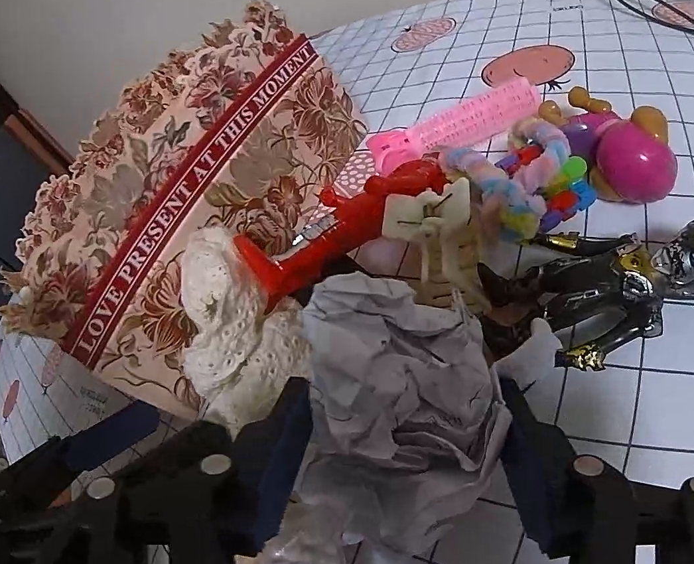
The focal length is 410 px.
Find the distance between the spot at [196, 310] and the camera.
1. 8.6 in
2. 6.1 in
2
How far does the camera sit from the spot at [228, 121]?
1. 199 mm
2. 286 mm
1
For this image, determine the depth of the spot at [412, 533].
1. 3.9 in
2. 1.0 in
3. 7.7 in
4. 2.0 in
1
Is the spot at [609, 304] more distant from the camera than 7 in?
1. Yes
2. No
2
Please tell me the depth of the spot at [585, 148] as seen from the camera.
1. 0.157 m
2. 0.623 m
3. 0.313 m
1
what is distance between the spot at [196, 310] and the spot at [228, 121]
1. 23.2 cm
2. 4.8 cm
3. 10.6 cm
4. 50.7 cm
3
